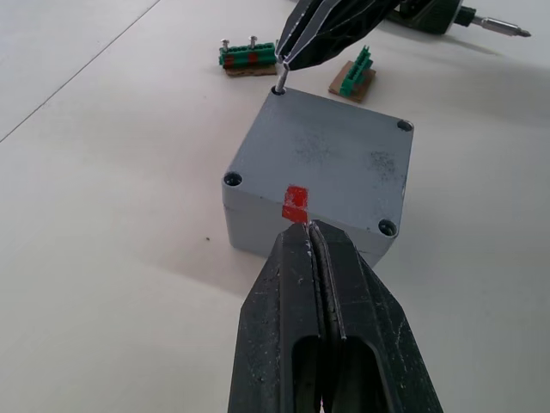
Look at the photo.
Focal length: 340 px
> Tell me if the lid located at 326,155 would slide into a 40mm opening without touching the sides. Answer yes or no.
no
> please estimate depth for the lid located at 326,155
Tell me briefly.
Close to 149mm.
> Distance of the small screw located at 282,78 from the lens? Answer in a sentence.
It's 168mm away.
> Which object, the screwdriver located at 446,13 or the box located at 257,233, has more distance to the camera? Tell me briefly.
the screwdriver
